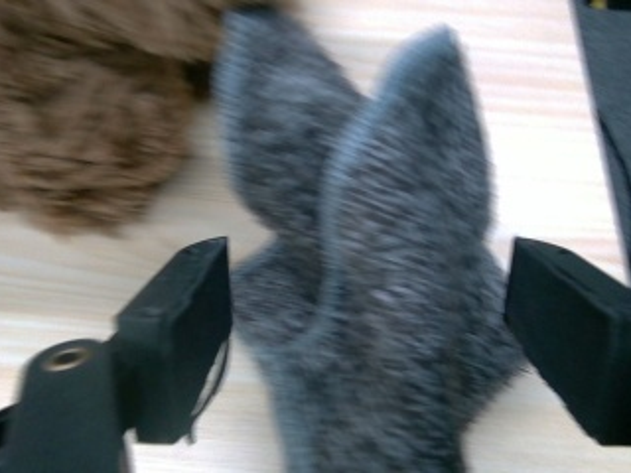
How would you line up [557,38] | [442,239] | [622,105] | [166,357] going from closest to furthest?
[166,357]
[442,239]
[557,38]
[622,105]

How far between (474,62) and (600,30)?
1113 mm

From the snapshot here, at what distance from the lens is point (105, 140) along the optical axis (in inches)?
6.83

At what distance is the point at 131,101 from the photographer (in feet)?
0.576

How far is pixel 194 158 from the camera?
20.7 centimetres

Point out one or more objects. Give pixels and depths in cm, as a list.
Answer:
- grey furry toy [377,296]: 10.4 cm

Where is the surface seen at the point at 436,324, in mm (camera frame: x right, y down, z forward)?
(28, 20, 98)

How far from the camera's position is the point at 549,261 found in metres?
0.082

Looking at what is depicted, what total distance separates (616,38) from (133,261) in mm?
1279

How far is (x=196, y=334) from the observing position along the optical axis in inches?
3.03

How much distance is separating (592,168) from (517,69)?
0.066 m

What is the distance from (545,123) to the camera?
21.0cm

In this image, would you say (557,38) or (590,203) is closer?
(590,203)

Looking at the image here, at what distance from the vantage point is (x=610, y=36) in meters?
1.032

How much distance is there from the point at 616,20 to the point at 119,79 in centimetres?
130.7

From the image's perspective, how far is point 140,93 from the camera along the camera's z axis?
0.177 metres

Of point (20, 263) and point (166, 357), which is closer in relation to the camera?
point (166, 357)

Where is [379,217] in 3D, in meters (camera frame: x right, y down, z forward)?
(0.018, -0.005, 0.117)
